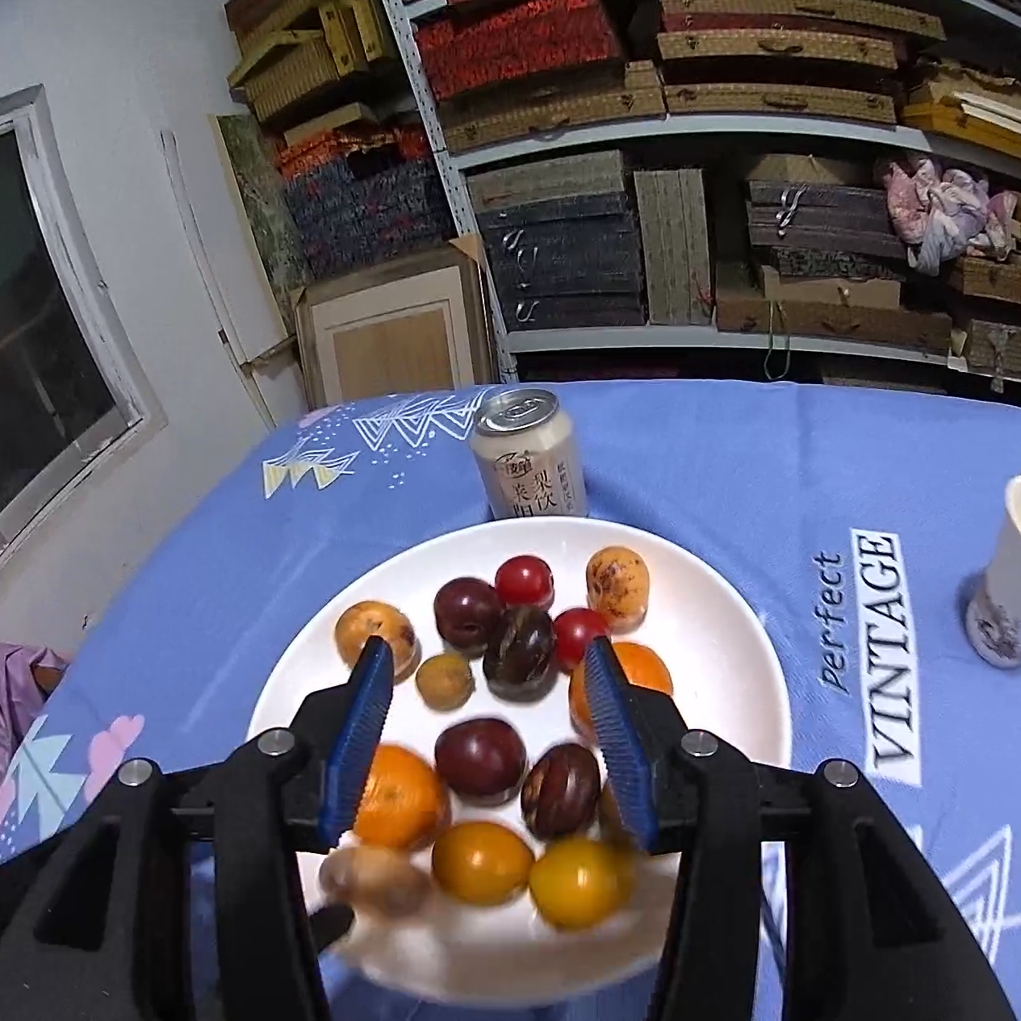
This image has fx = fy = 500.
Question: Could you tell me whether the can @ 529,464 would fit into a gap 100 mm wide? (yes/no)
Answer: yes

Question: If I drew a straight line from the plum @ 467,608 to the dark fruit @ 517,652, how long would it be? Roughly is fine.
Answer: Approximately 40 mm.

